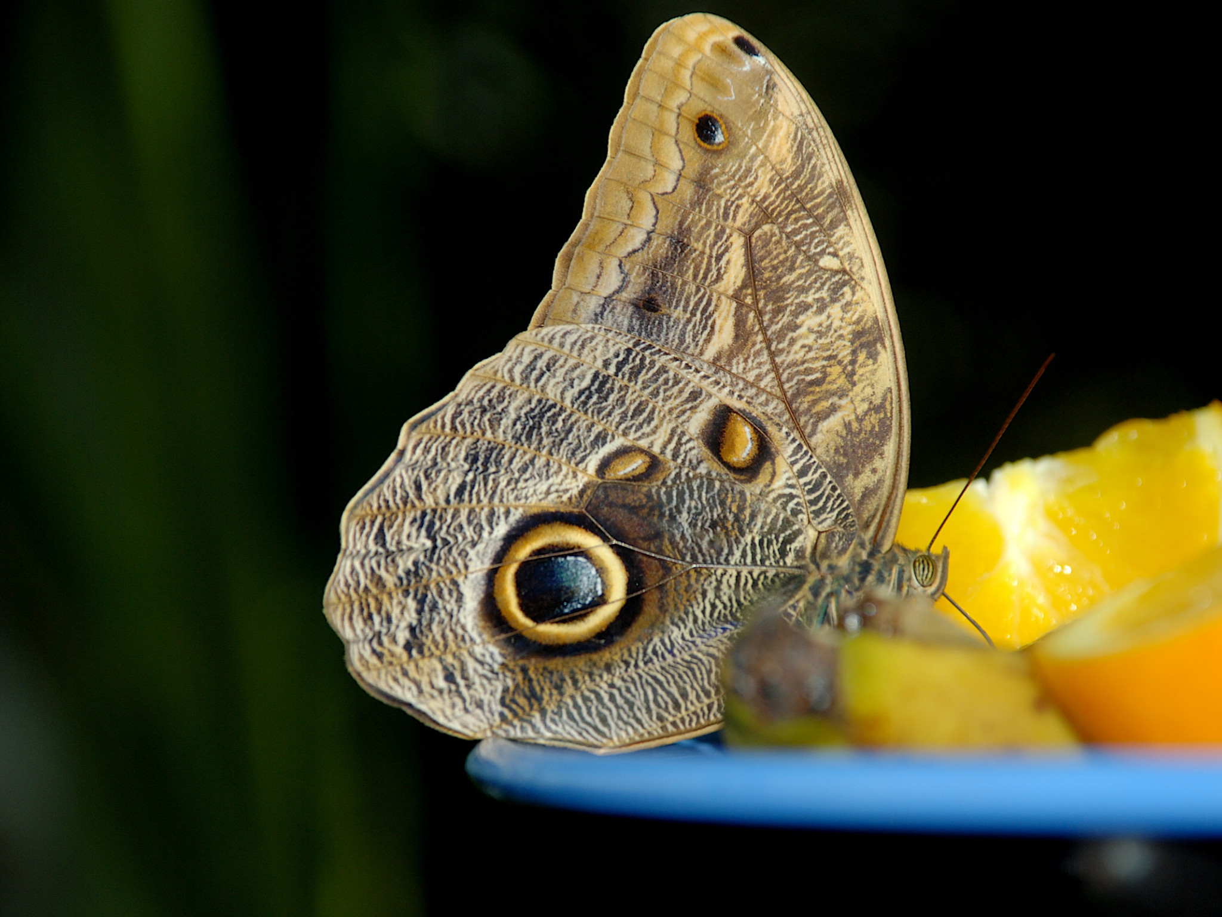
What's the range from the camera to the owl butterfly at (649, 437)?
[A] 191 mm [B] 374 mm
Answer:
[A]
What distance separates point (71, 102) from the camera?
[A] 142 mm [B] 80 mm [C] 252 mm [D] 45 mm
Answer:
[C]
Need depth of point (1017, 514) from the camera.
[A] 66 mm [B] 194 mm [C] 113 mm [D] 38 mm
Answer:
[B]
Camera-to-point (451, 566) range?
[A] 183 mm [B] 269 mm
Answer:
[A]
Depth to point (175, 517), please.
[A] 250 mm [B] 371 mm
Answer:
[A]
